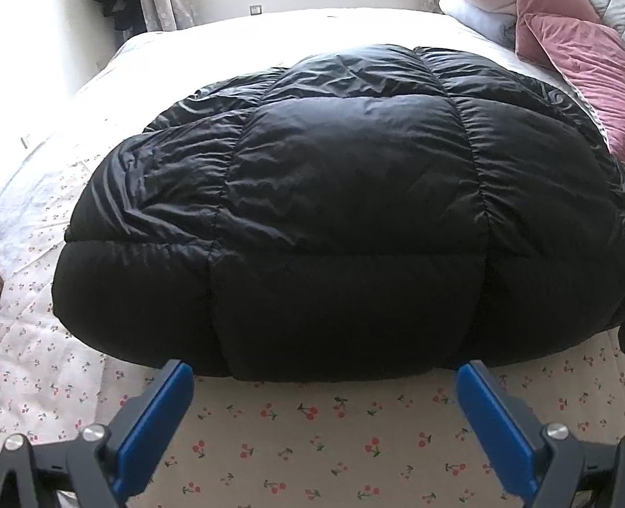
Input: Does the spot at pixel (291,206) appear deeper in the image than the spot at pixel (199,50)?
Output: no
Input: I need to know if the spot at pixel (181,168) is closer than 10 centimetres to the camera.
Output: no
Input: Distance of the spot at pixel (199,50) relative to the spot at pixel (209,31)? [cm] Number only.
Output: 30.9
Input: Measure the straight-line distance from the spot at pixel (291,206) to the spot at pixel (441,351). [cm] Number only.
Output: 15.4
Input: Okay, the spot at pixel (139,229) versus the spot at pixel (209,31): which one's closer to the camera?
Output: spot at pixel (139,229)
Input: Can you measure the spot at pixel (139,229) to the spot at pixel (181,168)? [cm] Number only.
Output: 5.6
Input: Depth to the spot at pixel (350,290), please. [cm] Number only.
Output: 21.1
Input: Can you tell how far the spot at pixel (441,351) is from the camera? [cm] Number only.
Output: 22.7
